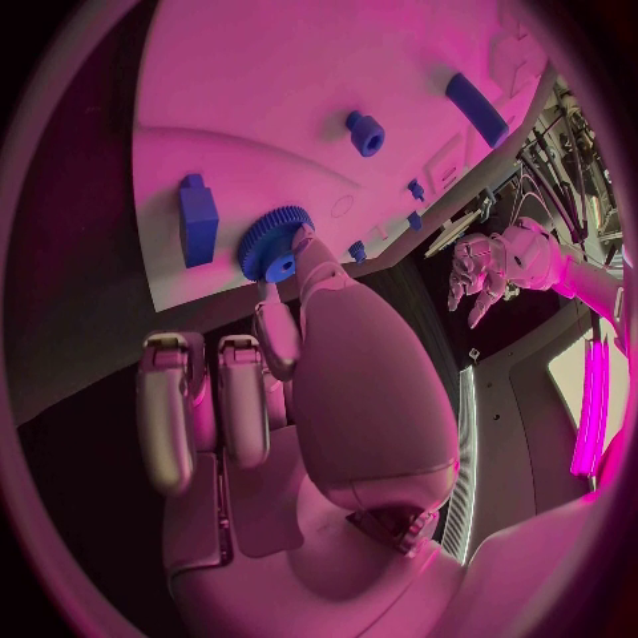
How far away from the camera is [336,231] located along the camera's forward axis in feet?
0.59

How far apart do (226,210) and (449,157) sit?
220mm

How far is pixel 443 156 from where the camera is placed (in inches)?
4.99

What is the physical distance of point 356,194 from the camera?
0.14m

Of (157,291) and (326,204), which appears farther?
(326,204)

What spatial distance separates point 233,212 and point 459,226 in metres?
1.69

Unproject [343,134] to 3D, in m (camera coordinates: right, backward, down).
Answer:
(0.015, -0.071, -0.073)

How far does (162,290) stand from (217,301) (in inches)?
2.89

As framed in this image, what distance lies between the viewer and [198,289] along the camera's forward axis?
12.5 centimetres

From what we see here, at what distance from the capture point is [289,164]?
0.08 metres

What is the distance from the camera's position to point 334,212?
0.14m

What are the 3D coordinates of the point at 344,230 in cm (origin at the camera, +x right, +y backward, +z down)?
(3.4, -18.6, -7.7)

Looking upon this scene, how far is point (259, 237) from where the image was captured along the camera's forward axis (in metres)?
0.10

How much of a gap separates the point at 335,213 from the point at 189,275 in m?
0.12

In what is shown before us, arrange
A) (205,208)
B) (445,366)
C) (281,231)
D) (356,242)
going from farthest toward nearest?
(445,366) > (356,242) > (281,231) > (205,208)

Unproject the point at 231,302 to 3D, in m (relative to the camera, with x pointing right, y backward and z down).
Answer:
(-0.094, -0.194, -0.015)

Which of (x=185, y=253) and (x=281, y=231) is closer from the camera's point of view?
(x=185, y=253)

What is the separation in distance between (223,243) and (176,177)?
5.3 centimetres

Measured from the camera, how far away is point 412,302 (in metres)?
1.59

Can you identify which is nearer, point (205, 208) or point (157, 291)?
point (205, 208)

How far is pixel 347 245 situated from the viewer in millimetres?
224

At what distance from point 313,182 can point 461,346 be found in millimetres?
3145

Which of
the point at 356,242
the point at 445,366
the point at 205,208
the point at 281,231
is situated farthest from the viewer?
the point at 445,366
